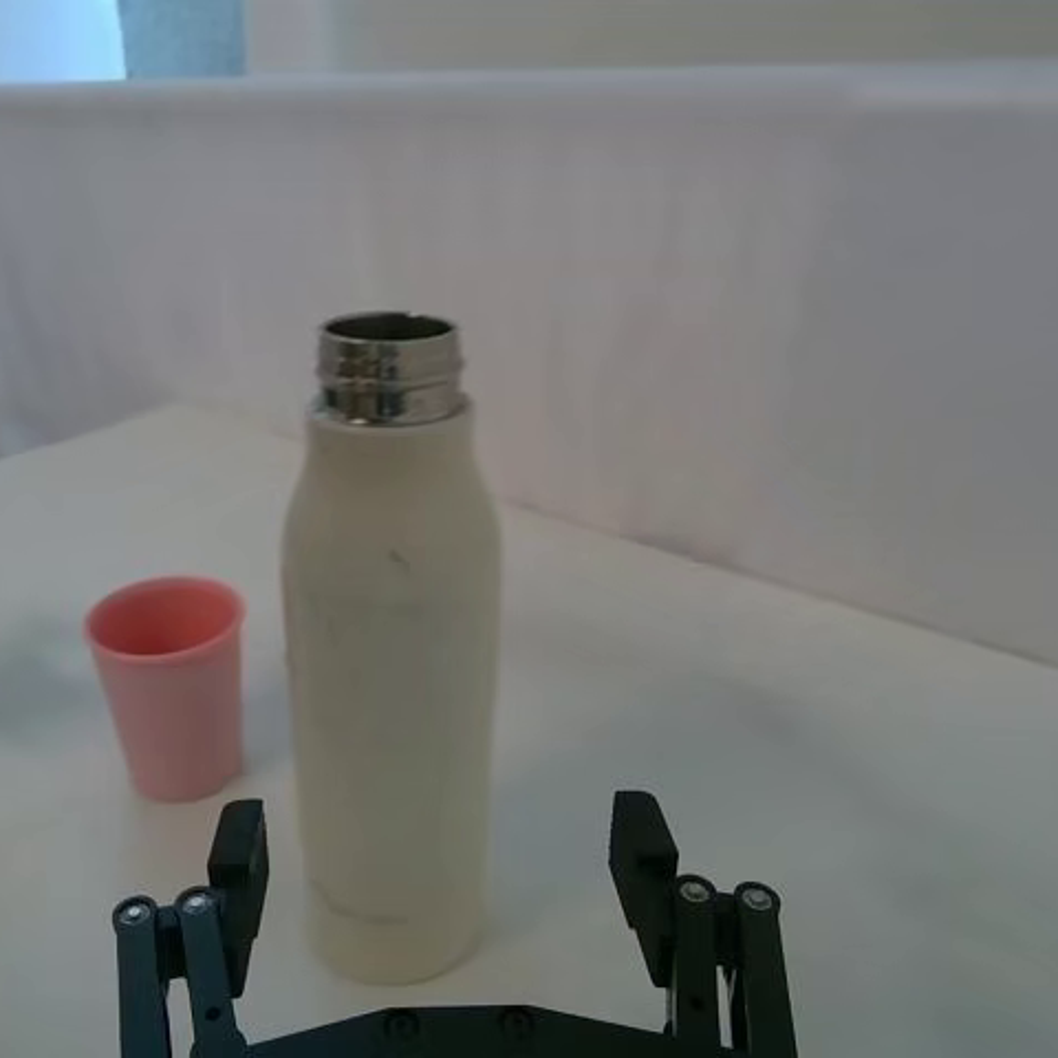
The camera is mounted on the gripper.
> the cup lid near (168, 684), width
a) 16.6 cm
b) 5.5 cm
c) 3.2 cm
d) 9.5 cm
b)
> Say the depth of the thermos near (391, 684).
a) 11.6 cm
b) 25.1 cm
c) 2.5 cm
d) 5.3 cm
b)
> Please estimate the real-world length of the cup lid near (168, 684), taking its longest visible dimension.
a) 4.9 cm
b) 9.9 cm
b)
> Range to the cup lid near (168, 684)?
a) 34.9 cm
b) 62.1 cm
a)
